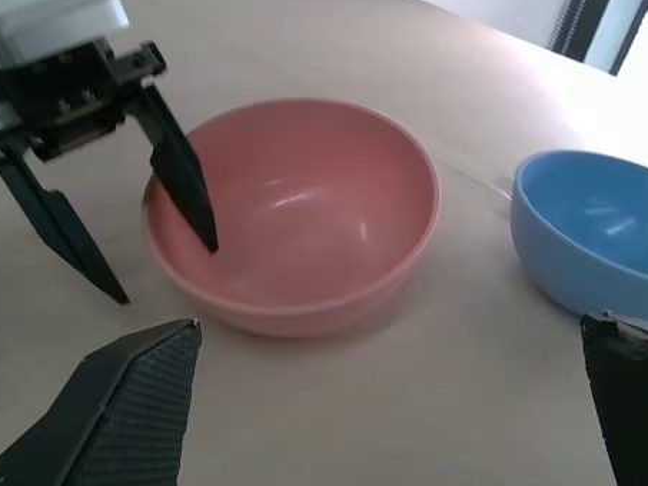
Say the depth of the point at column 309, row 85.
495 millimetres
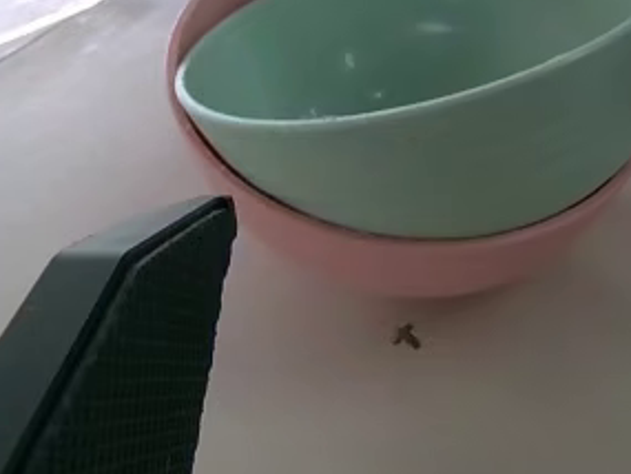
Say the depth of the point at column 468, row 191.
172 millimetres
